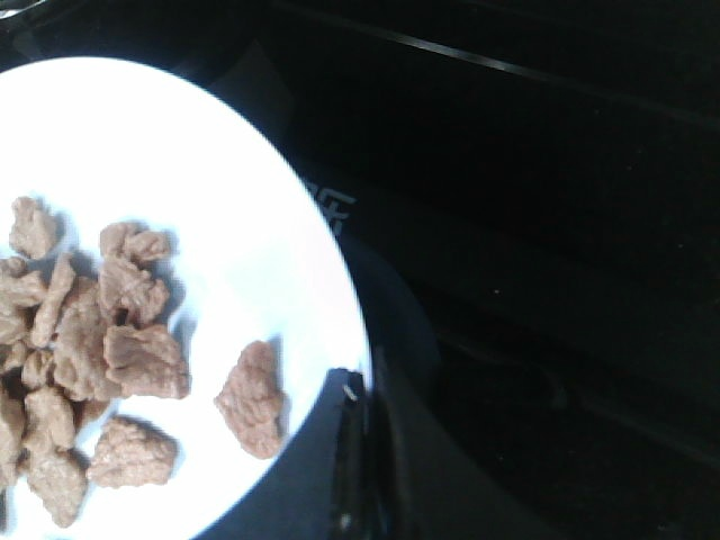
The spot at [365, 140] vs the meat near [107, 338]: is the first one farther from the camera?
yes
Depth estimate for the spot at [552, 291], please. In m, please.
About 0.176 metres.
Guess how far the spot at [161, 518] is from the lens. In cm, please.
Roughly 14.1 centimetres from the viewpoint.
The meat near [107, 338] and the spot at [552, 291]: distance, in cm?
Around 13.0 centimetres.
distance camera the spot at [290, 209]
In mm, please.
Estimated at 128 millimetres.
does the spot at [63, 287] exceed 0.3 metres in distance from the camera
no
